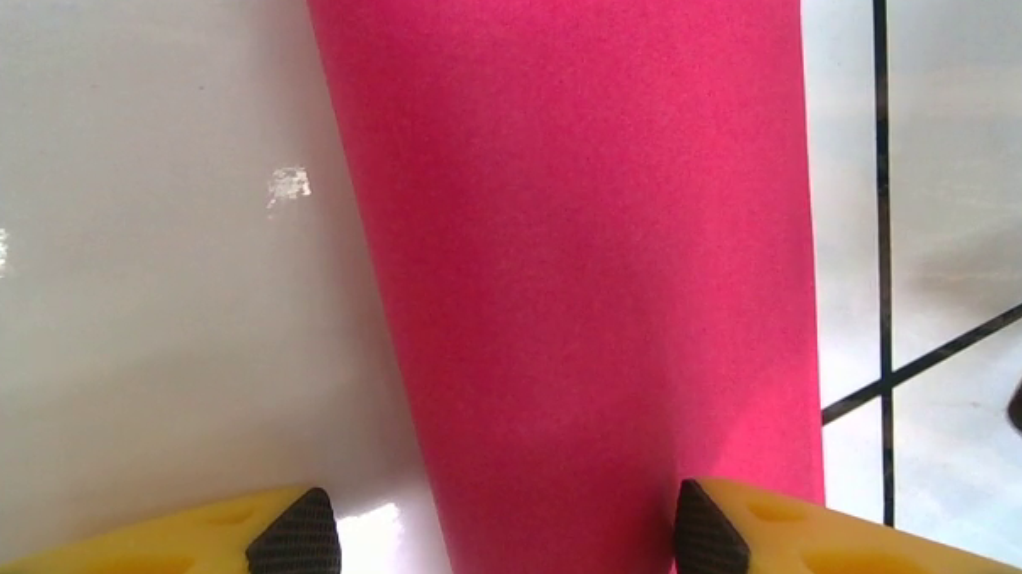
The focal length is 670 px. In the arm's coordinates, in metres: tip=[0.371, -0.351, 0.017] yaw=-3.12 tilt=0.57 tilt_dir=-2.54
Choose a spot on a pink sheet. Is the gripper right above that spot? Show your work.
Pink sheet: at (565, 77)
Where the gripper would land: (477, 486)
Error right in the picture ~ 0.013 m
Error up in the picture ~ 0.060 m
Picture right, in the arm's axes = (cos(yaw), sin(yaw)) = (cos(-3.12), sin(-3.12)) = (-1.000, -0.022)
Picture up, in the arm's axes = (-sin(yaw), cos(yaw)) = (0.022, -1.000)
Move = error right * picture right + error up * picture up = 0.013 * (-1.000, -0.022) + 0.060 * (0.022, -1.000) = (-0.012, -0.060) m
New position = tip + move = (0.371, -0.351) + (-0.012, -0.060) = (0.359, -0.411) m
Length of the move = sqrt((-0.012)**2 + (-0.060)**2) = 0.061 m
Lined up (within 0.02 m)? 0.061 >= 0.02, so no
